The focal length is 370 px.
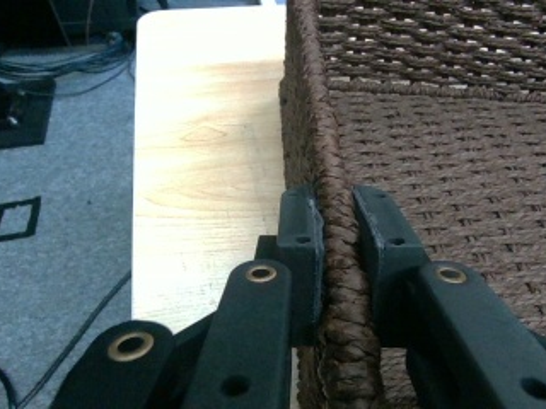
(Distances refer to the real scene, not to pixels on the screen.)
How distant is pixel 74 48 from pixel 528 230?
1521 millimetres

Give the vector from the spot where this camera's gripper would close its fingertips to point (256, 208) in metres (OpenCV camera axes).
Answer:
(-0.027, -0.005, 0.116)

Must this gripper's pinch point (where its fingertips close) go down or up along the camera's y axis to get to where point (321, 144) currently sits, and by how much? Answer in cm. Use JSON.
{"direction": "up", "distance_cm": 2.6}

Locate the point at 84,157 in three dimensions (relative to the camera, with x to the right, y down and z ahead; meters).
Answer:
(-0.532, -0.133, 1.087)

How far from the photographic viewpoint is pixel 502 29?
24.0 centimetres

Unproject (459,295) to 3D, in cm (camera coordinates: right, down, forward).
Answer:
(3.3, 1.6, 6.4)

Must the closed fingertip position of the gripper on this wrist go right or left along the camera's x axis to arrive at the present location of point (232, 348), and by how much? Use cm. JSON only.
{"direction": "left", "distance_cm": 2.4}

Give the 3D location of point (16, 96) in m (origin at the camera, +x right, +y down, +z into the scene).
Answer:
(-0.796, -0.338, 1.204)

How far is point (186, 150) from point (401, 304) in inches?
8.18

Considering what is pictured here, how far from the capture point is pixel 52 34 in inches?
50.89

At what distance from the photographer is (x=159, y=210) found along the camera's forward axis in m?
0.227

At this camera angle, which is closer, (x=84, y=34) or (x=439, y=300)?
(x=439, y=300)

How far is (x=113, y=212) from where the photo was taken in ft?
3.199

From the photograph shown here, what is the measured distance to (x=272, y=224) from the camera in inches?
8.71

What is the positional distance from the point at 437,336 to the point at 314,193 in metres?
0.051

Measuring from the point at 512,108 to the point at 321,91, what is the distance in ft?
0.740

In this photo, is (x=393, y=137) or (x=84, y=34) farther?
(x=84, y=34)

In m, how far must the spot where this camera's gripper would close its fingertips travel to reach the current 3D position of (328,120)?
0.036

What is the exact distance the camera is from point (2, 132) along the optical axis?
1135 millimetres

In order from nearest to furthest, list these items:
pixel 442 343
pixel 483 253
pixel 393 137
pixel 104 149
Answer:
pixel 442 343
pixel 483 253
pixel 393 137
pixel 104 149

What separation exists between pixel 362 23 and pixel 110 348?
0.237 metres

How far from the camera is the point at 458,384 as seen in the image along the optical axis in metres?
0.053

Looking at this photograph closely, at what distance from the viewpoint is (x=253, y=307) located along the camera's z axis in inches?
2.54

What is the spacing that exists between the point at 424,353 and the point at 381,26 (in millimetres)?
224

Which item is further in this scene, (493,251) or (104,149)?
(104,149)

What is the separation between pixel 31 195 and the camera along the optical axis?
3.308ft

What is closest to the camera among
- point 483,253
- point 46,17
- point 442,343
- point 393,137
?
point 442,343
